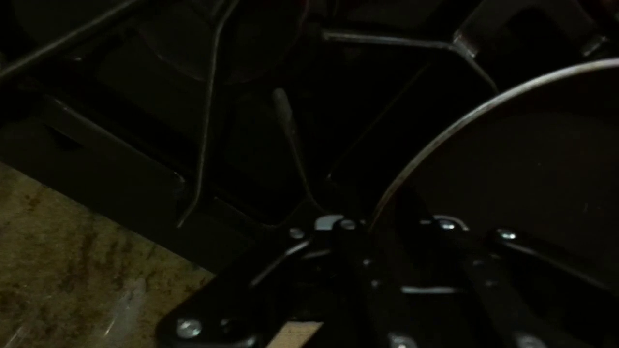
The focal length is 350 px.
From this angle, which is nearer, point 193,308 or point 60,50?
point 193,308

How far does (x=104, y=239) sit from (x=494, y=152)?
26.8 cm

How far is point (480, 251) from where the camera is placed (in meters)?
0.104

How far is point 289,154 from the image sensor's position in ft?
0.847

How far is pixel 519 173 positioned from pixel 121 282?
0.962 feet

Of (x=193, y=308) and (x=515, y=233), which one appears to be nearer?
(x=193, y=308)

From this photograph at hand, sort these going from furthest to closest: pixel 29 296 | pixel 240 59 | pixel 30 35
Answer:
pixel 29 296, pixel 30 35, pixel 240 59

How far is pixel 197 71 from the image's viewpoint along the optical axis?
7.18 inches

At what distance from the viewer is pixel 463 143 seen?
16.7 centimetres

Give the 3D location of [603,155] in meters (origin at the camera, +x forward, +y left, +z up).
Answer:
(0.176, -0.144, 0.010)

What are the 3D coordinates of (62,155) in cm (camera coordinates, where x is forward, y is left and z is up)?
(22.7, 16.0, 1.3)

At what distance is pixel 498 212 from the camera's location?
19.0cm

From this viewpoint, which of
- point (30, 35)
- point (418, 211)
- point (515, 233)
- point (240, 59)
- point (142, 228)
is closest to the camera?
point (515, 233)

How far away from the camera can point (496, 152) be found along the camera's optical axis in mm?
171

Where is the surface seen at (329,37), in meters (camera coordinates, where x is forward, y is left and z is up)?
(0.156, -0.007, 0.061)

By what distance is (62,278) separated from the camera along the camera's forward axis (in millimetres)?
281

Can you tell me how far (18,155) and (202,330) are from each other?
0.735 feet

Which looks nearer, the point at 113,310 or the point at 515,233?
the point at 515,233

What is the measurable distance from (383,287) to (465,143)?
0.346 feet

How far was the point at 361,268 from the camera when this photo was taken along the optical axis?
9.5cm

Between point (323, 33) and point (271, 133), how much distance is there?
103mm

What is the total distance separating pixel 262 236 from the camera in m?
0.234

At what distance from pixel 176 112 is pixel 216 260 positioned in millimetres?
114
